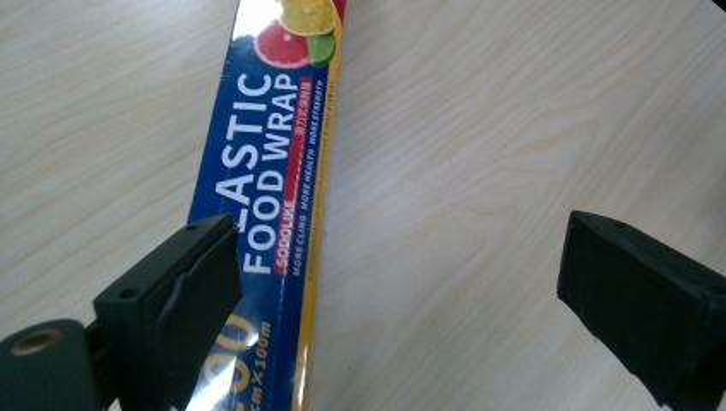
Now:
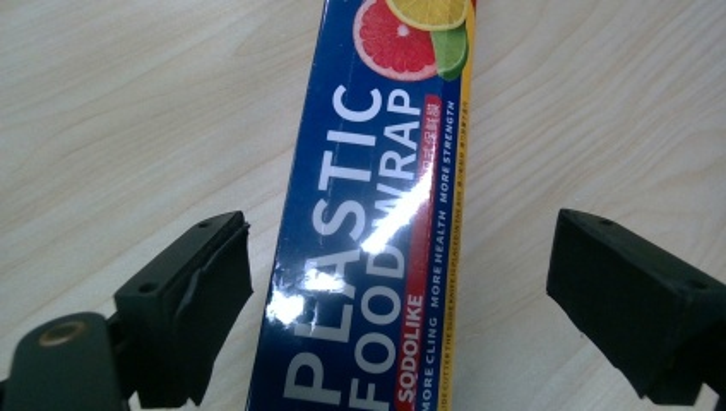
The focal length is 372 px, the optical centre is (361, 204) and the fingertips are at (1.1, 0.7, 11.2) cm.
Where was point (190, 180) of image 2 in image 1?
[147, 159]
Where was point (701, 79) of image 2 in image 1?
[551, 72]
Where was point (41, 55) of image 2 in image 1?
[31, 73]
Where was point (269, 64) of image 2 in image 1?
[211, 74]
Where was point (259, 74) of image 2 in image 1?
[201, 81]
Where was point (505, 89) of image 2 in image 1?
[395, 84]
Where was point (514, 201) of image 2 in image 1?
[402, 166]
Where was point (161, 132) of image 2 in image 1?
[125, 125]
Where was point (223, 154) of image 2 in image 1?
[173, 140]
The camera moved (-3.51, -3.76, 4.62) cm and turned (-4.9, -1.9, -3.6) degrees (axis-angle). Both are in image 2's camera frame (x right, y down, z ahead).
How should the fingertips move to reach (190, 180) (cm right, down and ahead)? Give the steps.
Same point in image 1: (147, 159)
Lens distortion: small
With the camera's turn undone = (147, 159) rotated by (4.9, 1.9, 3.6) degrees = (164, 114)
Disparity in y = 114 - 180 = -66 px
Pixels from centre = 114 - 204 = -90 px
Depth = (focal length * move down - pixels from centre * move ahead) / disparity = (372 * (-3.76) - (-90) * 4.62) / (-66) = (-1398.72 - (-415.8)) / (-66) = -982.92 / (-66) = 14.9 cm
Right of the camera = (x - centre x) * depth / focal length = (190 - 361) * 14.9 / 372 = -6.8 cm
Down from the camera = (y - centre y) * depth / focal length = (180 - 204) * 14.9 / 372 = -1.0 cm
Offset = (right, down, depth) - fingertips = (-6.8, -1.0, 14.9) - (1.1, 0.7, 11.2) = (-7.9, -1.7, 3.7) cm
Between the fingers? no
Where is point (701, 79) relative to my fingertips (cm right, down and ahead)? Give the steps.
Same point in image 1: (551, 72)
Lens distortion: small
With the camera's turn undone = (551, 72) rotated by (4.9, 1.9, 3.6) degrees = (583, 46)
Disparity in x = 583 - 701 = -118 px
Pixels from centre = 583 - 361 = 222 px
Depth = (focal length * move right - pixels from centre * move ahead) / disparity = (372 * (-3.51) - 222 * 4.62) / (-118) = (-1305.72 - 1025.64) / (-118) = -2331.36 / (-118) = 19.8 cm
Right of the camera: about 18.3 cm
Down from the camera: about -6.7 cm
Offset = (right, down, depth) - fingertips = (18.3, -6.7, 19.8) - (1.1, 0.7, 11.2) = (17.2, -7.4, 8.6) cm
Between the fingers? no
